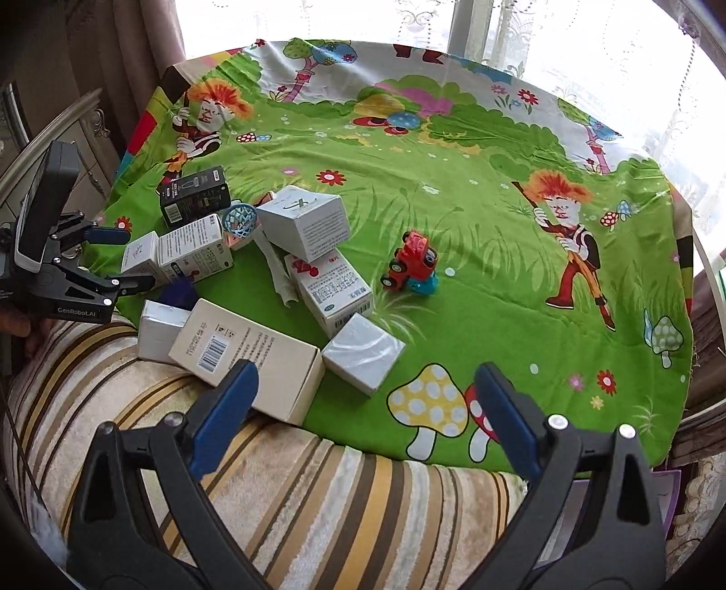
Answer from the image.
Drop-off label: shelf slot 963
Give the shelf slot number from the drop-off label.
The drop-off label gives shelf slot 963.
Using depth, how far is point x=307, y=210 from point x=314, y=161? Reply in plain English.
About 8.4 inches, straight-line.
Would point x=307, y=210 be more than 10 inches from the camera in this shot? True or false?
false
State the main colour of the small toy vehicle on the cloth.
The toy vehicle is mainly red.
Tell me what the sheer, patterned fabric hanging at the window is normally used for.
Softening light and giving privacy
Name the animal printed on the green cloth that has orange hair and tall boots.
It's a person, not an animal.
